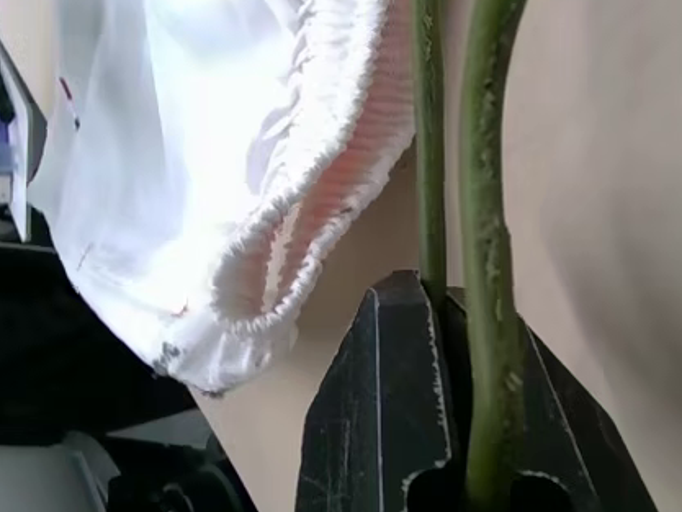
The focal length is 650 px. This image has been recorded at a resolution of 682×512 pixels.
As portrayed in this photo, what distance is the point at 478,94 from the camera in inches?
2.25

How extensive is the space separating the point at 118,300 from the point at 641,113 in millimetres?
228

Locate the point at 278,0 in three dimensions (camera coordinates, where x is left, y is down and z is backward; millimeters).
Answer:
(15, -64, -163)

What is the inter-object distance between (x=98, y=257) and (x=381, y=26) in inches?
8.85

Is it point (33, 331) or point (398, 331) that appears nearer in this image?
point (398, 331)

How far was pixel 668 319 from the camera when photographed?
97mm

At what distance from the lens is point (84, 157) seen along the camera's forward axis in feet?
1.150

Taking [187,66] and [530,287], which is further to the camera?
[187,66]

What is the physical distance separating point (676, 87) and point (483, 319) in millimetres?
58

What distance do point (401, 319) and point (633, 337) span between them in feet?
0.166

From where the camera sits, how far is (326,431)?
0.214 ft

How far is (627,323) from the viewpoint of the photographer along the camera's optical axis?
0.103m

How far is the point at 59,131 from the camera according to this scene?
385mm

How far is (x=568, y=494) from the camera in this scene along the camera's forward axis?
56mm

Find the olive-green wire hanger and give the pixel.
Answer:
[491, 195]

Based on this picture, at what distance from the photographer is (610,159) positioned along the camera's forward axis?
0.339ft

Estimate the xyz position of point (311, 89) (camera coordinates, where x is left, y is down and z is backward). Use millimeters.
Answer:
(6, -36, -141)
